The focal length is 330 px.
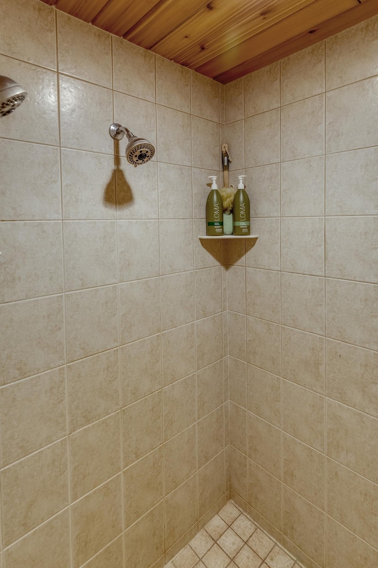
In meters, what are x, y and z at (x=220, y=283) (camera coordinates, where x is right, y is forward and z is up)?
(0.16, 1.67, 0.00)

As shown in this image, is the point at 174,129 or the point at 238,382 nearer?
the point at 174,129

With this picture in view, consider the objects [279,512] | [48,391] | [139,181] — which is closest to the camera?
[48,391]

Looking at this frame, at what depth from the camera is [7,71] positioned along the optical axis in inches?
37.2

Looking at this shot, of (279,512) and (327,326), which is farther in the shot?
(279,512)

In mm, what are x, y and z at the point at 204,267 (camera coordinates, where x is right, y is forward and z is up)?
(73, 1574, 78)

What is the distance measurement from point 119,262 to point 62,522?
93 centimetres

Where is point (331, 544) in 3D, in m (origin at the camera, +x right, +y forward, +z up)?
(0.59, 1.36, -1.08)

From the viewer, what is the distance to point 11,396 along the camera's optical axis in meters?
1.00

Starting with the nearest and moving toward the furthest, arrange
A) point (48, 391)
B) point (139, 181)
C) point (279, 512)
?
point (48, 391)
point (139, 181)
point (279, 512)

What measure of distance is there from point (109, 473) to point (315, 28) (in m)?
1.80

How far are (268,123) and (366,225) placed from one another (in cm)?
63

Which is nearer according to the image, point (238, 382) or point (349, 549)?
point (349, 549)

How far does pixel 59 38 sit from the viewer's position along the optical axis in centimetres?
104

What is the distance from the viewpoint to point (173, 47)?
1255 mm

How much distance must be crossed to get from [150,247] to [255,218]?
54 centimetres

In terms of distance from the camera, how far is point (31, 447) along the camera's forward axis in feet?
3.45

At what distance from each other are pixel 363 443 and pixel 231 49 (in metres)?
1.60

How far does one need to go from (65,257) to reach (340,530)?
1.51m

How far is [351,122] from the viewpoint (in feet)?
3.86

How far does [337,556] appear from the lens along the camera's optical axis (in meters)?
1.34

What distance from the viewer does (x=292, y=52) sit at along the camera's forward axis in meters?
1.32

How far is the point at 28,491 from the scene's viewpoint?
1.05 metres
